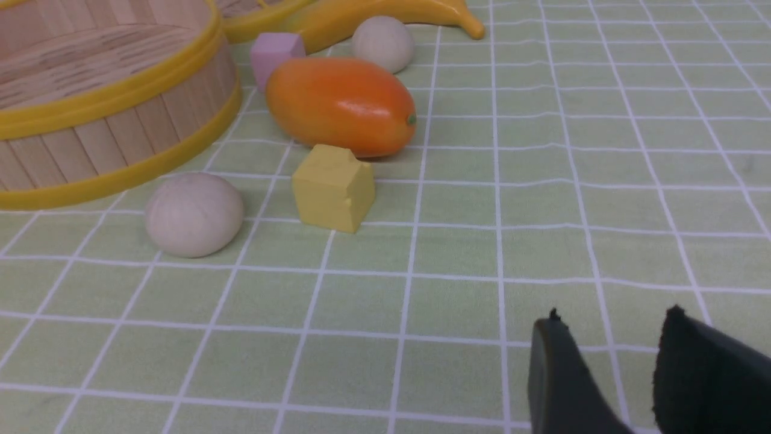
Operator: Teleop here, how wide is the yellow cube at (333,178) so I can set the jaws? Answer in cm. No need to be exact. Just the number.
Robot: 5
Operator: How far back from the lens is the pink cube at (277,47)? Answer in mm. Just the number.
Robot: 422
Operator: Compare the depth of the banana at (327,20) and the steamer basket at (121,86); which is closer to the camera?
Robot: steamer basket
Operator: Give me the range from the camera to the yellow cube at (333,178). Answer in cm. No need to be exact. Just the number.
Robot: 30
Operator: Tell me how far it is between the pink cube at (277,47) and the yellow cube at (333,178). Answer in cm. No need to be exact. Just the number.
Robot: 17
